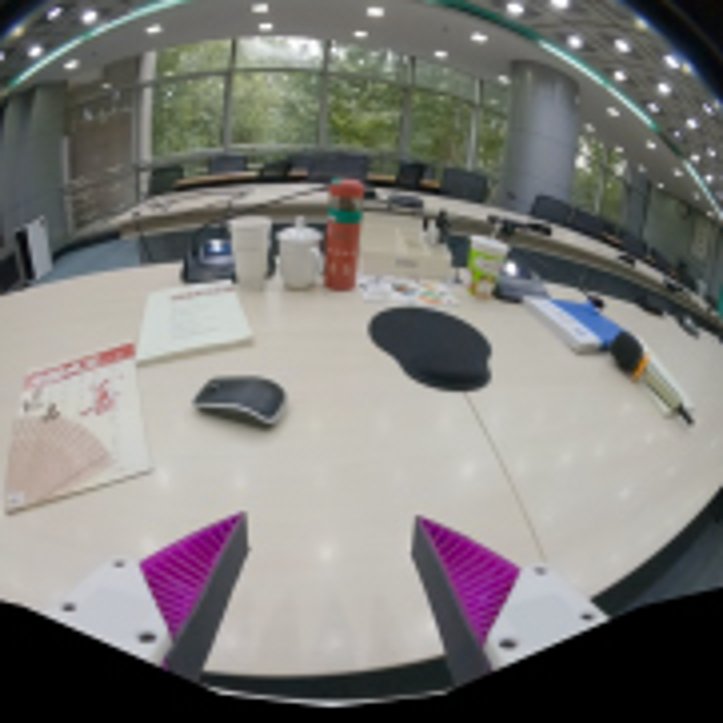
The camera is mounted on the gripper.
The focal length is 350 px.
How much more remote from the camera is the spot at pixel (521, 125) than the spot at pixel (509, 237)?
a. 1.4 meters
b. 5.2 meters
c. 2.7 meters
d. 0.7 meters
a
How much more remote from the camera is the spot at pixel (373, 169) than the spot at pixel (41, 317)?
a. 8.4 meters
b. 15.8 meters
c. 4.5 meters
d. 29.7 meters
c
What distance separates the spot at pixel (569, 281) from the camera?
a. 1.9 meters
b. 2.7 meters
b
